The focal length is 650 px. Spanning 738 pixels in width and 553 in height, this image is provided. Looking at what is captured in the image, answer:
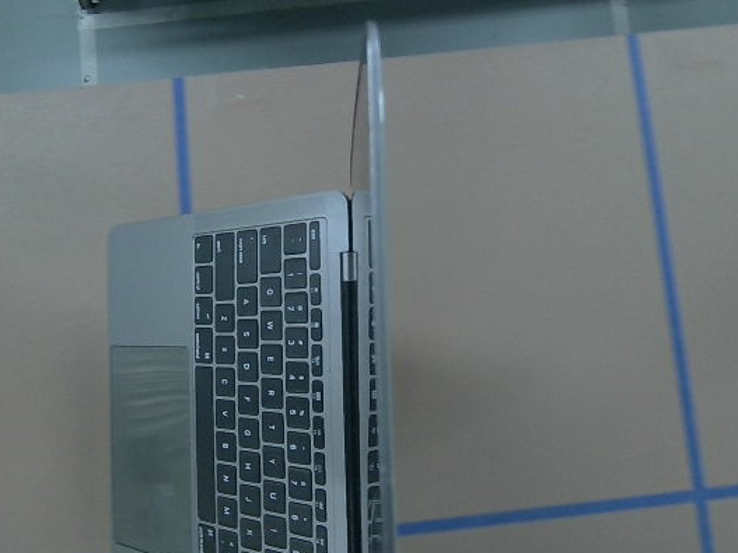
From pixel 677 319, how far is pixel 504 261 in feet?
0.489

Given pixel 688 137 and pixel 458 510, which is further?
pixel 688 137

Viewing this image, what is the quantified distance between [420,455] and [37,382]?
0.315m

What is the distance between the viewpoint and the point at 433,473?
0.527 m

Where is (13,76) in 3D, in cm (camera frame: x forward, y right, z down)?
(134.4, -75.5, -42.5)

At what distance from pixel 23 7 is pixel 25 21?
0.034 metres

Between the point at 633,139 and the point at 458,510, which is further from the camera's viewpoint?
the point at 633,139

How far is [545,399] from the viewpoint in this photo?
537 millimetres

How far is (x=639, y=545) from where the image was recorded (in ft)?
1.730

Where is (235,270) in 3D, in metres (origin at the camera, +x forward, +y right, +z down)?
(0.337, -0.070, -0.003)

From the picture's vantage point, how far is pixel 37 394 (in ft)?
1.683

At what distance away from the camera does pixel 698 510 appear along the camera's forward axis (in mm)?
532

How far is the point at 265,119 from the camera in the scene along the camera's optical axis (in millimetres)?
553

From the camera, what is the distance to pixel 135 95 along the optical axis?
0.548 m

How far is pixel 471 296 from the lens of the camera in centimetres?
54.4

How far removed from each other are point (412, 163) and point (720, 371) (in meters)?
0.306

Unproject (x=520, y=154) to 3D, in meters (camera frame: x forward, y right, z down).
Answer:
(0.559, 0.128, -0.104)

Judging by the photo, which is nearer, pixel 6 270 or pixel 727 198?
pixel 6 270

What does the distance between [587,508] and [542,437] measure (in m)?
0.066

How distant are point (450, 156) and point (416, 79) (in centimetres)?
7.4

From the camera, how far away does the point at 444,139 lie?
1.830 feet
